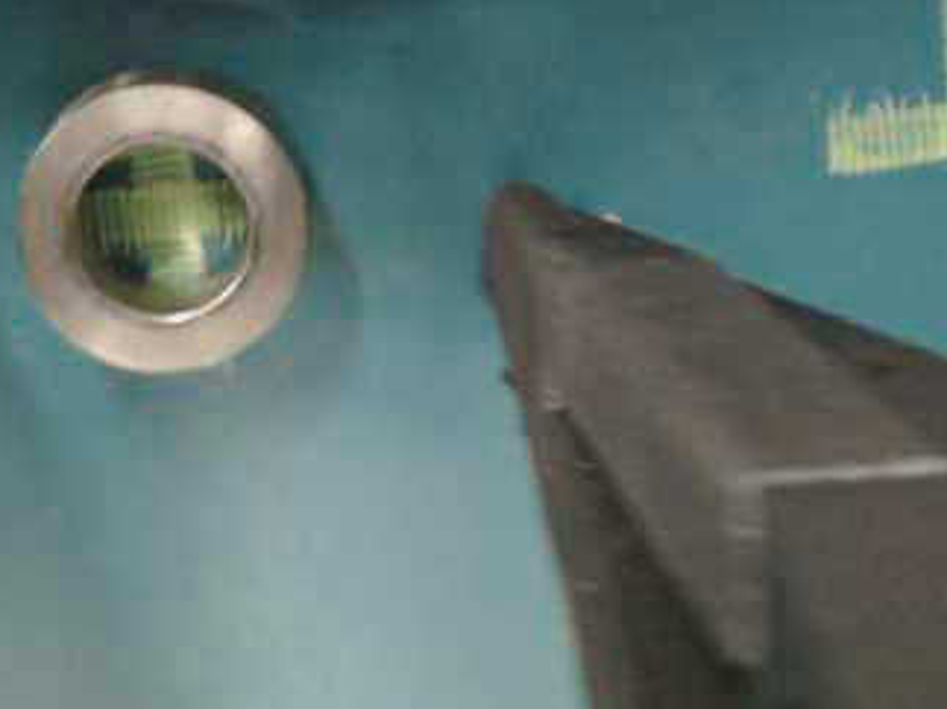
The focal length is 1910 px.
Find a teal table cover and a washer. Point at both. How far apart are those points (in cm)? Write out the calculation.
Teal table cover: pixel (279, 660), depth ≈ 17.7 cm
Washer: pixel (162, 224), depth ≈ 16.7 cm
Difference in the image plane ≈ 4.2 cm
Depth difference = 17.7 - 16.7 = 1.0 cm
Distance = √(difference in the image plane² + depth difference²) = √(4.2² + 1.0²) = 4.3 cm
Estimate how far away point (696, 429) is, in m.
0.11
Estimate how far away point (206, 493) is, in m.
0.17
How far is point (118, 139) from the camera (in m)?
0.16
